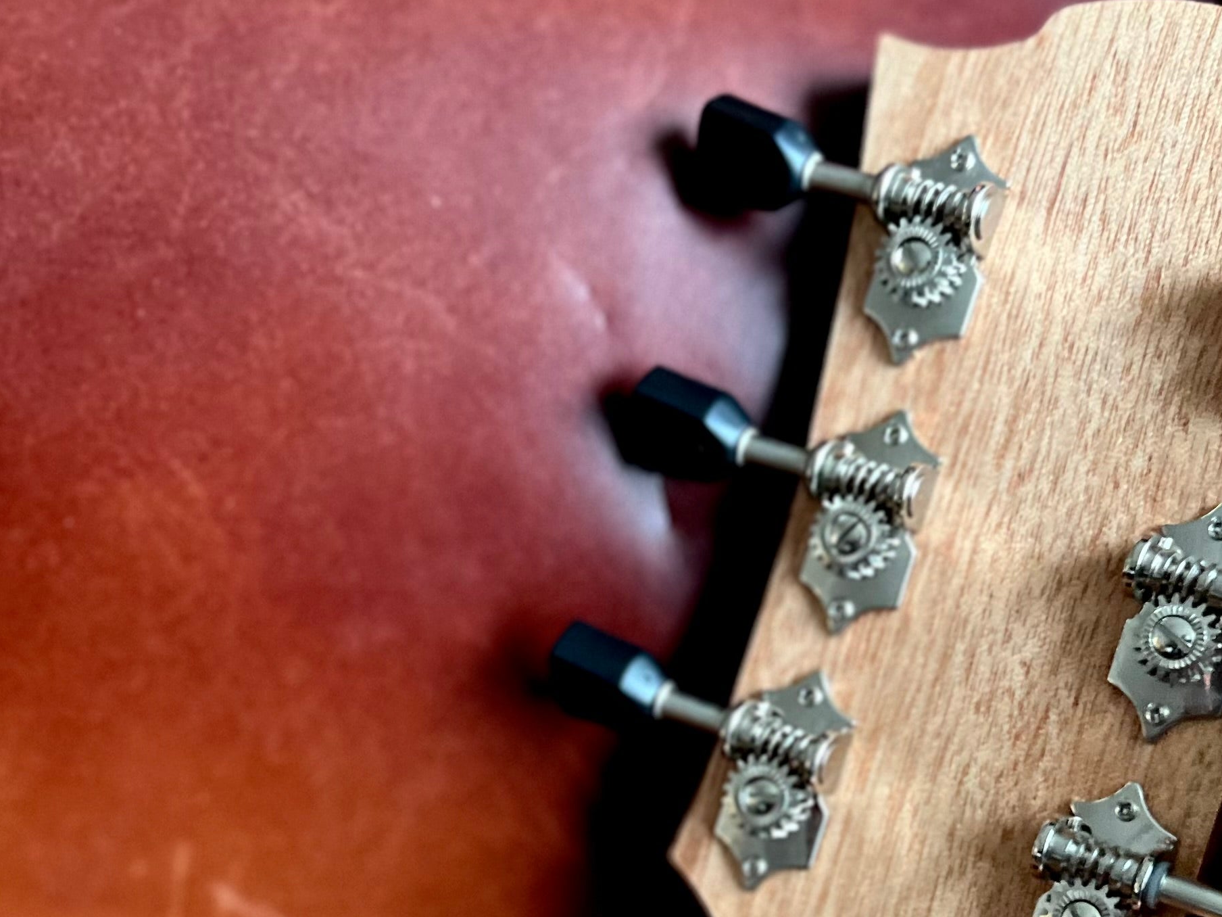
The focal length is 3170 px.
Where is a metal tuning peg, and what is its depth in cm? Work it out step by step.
Position in the image: (831, 472)
Edge pixels: (630, 394), (917, 552)
Span in pixels = √((917 - 630)² + (552 - 394)²) = 328 px
Real span ≈ 4.6 cm
Depth = focal length × real span / span in pixels = 3170 × 4.6 / 328 = 44.5 cm
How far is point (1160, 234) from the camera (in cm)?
43.2
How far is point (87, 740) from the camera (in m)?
0.466
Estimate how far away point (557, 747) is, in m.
0.473
